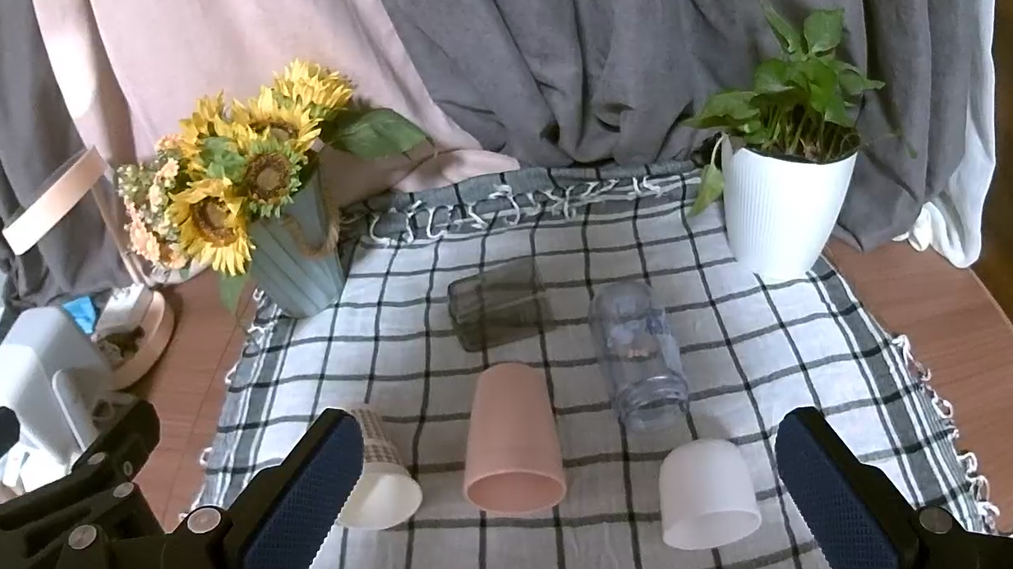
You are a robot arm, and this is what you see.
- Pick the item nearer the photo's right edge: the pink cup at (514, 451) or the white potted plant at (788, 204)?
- the white potted plant
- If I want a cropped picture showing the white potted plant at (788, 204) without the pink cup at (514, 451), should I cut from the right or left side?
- left
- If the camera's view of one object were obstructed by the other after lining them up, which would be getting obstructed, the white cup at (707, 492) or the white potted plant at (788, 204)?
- the white potted plant
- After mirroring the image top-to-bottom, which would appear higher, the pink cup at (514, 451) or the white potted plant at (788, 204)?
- the pink cup
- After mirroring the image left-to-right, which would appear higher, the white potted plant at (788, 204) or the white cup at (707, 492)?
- the white potted plant
